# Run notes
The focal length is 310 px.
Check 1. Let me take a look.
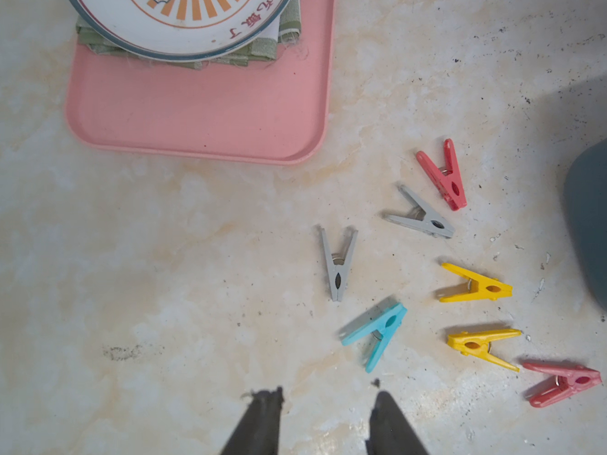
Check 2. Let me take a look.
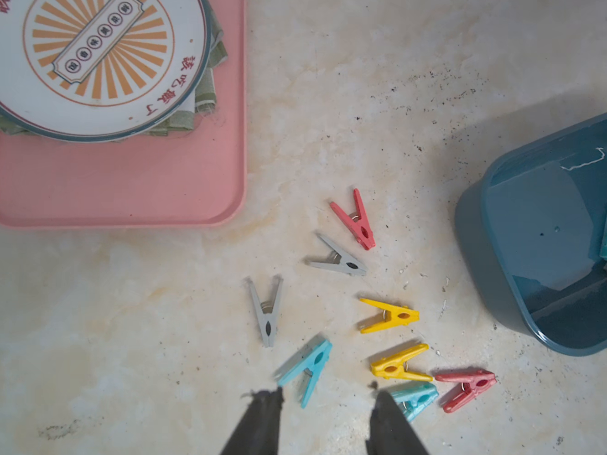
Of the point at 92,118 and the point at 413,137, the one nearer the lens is the point at 92,118.
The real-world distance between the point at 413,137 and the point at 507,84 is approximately 13 cm.
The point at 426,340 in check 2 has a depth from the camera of 29 cm.
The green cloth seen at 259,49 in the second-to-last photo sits 26 cm from the camera.
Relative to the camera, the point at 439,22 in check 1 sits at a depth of 27 cm.
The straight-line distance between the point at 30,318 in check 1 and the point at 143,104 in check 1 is 19 cm.
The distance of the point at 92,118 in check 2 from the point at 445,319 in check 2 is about 36 cm.
